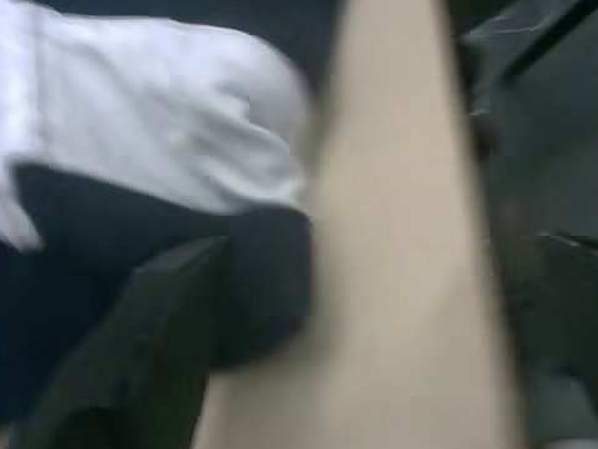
1. Quick check: how far is the point at (11, 166) from the point at (327, 385)? Measure in millimetres. Leave out the unit.
79
2. Based on this photo, what's the distance between the point at (26, 191) and the point at (112, 143)? Measure in millimetres. Leave out the unit.
20
3. distance the point at (33, 90) and the point at (163, 103)
Measure in millimetres. Leave out the unit.
26
